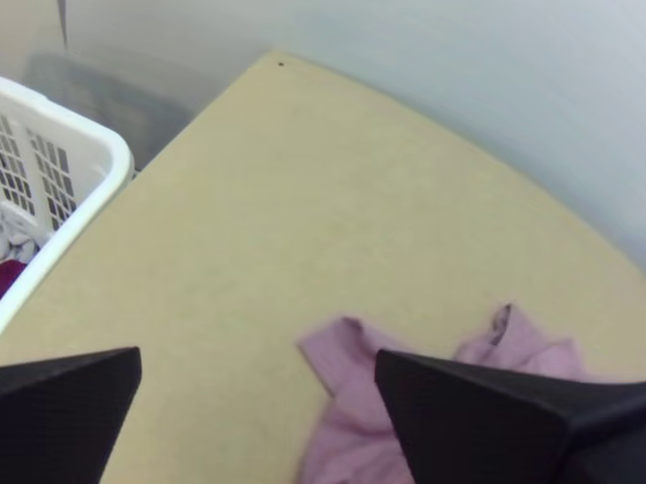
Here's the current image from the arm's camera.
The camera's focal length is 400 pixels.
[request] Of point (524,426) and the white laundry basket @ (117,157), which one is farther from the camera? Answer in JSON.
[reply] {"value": "white laundry basket @ (117,157)"}
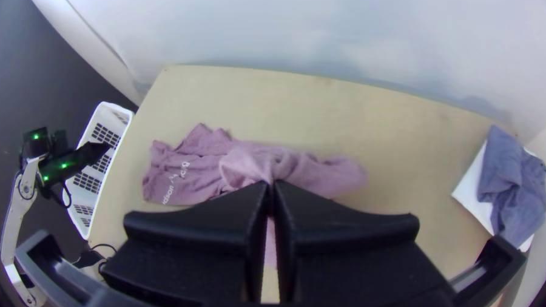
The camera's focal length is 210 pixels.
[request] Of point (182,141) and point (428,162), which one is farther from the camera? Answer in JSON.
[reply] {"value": "point (182,141)"}
